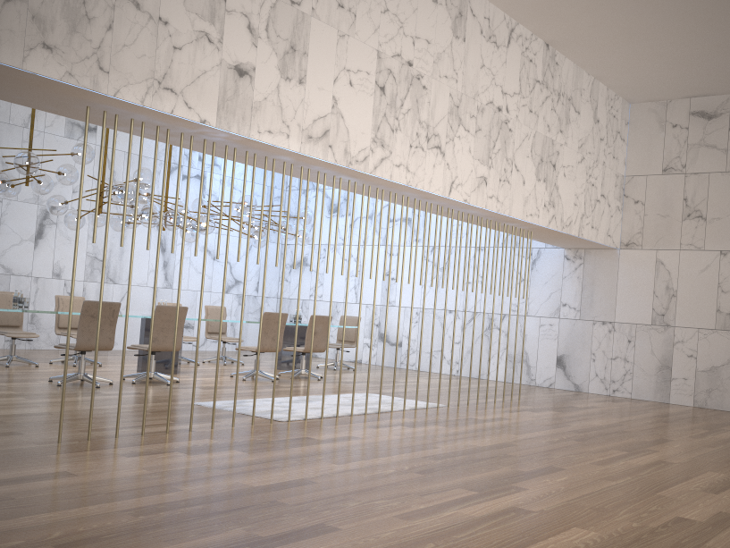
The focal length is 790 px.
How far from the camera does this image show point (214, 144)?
676 centimetres

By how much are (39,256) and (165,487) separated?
10289 millimetres

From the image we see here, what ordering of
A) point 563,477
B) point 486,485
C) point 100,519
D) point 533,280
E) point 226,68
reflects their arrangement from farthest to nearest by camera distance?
point 533,280
point 226,68
point 563,477
point 486,485
point 100,519

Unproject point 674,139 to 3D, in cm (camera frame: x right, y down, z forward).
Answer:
(510, -221, 1307)

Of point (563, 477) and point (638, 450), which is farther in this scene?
point (638, 450)

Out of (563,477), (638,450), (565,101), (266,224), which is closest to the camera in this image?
(563,477)

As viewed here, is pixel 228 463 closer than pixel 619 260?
Yes

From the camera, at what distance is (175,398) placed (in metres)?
8.71

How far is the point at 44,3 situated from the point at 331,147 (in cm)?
295

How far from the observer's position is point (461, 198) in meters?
9.40

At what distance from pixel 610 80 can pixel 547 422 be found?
19.8 feet

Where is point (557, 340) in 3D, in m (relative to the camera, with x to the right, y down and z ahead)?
(3.42, 1.18, 14.03)

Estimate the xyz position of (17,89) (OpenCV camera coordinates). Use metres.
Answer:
(-2.48, -1.31, 5.71)

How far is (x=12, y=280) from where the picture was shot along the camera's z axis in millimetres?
13399

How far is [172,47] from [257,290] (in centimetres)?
1203

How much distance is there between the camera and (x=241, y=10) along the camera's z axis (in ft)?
21.6

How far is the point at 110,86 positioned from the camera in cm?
565

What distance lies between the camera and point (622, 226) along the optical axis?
13.5 meters

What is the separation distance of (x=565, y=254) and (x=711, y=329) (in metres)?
2.79

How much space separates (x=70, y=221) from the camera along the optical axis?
11.0 m

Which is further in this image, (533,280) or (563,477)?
(533,280)

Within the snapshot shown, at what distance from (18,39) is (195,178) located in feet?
37.2

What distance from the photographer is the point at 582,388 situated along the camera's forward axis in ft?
44.8
